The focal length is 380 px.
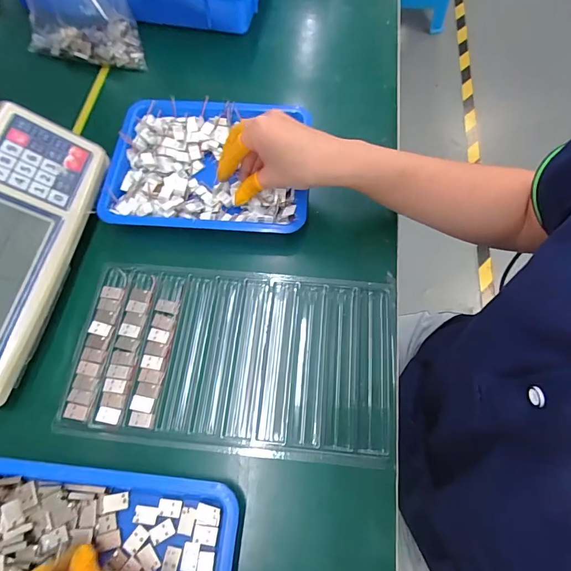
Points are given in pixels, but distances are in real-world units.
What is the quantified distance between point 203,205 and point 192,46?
319mm

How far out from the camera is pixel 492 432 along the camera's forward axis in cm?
22.7

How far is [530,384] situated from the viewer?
0.209 m

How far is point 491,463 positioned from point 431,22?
190.4cm

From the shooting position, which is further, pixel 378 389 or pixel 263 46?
pixel 263 46

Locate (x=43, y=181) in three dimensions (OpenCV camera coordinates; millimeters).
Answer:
(-237, -102, 368)

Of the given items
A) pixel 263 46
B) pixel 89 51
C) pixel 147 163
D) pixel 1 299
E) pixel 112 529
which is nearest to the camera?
pixel 112 529

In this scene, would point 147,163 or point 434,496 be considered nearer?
point 434,496

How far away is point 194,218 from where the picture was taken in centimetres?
39.0

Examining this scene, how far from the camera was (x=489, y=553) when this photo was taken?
226 mm

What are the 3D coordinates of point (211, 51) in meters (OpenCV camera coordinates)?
(-0.112, -0.355, 0.568)

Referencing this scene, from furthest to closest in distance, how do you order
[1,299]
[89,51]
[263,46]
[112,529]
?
[263,46] → [89,51] → [1,299] → [112,529]

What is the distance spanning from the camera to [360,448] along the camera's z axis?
314mm

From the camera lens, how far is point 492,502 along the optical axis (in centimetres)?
21.8

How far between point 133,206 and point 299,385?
25.3 cm

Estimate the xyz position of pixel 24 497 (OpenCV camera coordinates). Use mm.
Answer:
(-201, 163, 288)

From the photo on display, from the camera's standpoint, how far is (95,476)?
0.289 meters

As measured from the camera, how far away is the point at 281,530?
301 millimetres

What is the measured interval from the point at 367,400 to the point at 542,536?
0.162m

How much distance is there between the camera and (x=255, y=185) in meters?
0.383

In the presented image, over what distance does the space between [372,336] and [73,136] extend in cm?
37.1

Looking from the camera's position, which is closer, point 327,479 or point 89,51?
point 327,479

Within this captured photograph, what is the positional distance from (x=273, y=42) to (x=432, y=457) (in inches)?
22.50
